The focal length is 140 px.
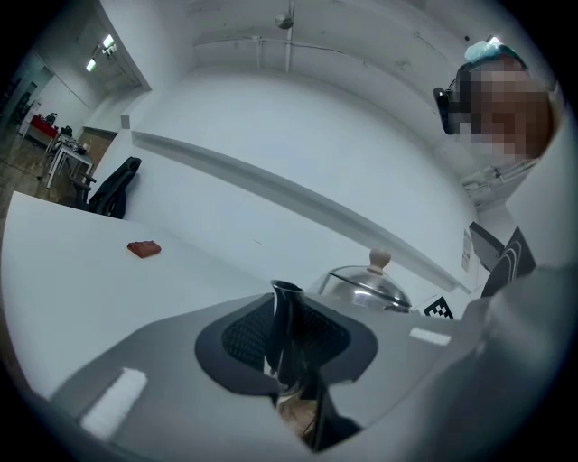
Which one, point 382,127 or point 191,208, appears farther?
point 382,127

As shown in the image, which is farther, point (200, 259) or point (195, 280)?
point (200, 259)

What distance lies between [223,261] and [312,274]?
2.285 ft

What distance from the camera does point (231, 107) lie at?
1040mm

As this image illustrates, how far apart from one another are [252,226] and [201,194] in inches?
21.85

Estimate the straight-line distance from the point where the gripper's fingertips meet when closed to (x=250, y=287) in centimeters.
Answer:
69.4

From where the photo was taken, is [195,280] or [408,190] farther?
[408,190]

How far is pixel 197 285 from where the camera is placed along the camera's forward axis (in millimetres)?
440

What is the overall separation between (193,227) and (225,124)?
97.1 cm

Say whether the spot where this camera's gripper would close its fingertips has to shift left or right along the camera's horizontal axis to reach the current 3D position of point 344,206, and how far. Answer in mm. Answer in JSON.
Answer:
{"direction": "right", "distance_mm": 407}

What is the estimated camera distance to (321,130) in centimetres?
105.7

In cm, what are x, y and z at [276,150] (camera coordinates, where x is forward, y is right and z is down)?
(98.8, -9.0, -62.7)

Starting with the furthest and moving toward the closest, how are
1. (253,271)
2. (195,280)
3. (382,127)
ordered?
(382,127) > (253,271) > (195,280)

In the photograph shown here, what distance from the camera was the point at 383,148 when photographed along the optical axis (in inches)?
43.18

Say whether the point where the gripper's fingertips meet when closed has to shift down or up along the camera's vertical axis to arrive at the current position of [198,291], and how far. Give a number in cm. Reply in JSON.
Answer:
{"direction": "down", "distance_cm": 16.8}

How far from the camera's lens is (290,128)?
1034mm

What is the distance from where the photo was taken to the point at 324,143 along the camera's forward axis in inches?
40.69

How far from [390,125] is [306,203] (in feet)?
4.988

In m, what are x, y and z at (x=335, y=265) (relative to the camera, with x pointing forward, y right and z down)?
(1.027, 0.374, 0.291)

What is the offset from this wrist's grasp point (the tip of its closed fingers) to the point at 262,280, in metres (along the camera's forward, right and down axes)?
(0.859, -0.200, 0.327)

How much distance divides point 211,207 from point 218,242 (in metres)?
0.295

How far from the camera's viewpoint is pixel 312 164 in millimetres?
990

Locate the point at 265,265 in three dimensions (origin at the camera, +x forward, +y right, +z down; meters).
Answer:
(1.001, -0.175, 0.277)

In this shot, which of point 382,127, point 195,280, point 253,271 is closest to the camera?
point 195,280

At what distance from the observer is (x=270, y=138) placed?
100.3 centimetres

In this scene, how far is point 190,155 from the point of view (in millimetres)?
1098

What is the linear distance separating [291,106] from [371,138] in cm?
86.7
